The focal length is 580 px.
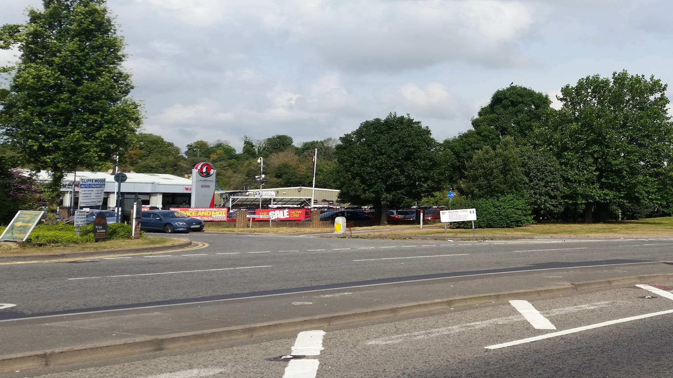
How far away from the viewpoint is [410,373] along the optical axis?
568 cm

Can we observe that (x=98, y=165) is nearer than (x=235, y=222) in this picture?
Yes

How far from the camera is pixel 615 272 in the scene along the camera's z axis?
13.1 meters

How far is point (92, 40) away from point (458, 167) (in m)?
50.3

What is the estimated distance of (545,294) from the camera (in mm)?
10523

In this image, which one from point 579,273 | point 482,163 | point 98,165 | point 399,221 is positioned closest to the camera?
point 579,273

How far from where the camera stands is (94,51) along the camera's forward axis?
23234 mm

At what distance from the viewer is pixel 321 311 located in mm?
8555

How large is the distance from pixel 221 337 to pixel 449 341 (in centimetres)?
276

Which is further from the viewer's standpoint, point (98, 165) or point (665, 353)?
point (98, 165)

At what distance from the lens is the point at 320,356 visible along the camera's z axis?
635cm

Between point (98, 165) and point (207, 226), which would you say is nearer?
point (98, 165)

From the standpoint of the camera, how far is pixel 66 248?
18.9 m

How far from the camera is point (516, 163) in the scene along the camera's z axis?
139ft

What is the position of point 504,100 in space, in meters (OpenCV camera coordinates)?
(19.35, -10.21, 67.06)

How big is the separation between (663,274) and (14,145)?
22.8 meters

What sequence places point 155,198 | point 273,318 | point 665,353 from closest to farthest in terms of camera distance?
point 665,353 → point 273,318 → point 155,198

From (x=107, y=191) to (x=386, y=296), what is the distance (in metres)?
60.5

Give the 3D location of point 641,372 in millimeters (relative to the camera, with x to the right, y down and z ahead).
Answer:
(3037, 1829, 5793)

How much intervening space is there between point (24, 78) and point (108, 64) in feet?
10.6

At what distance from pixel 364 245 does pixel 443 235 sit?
8.93 m

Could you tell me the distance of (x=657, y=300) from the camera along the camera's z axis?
10180 mm

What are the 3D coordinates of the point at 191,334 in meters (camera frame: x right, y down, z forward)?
(-1.71, 1.72, 6.86)
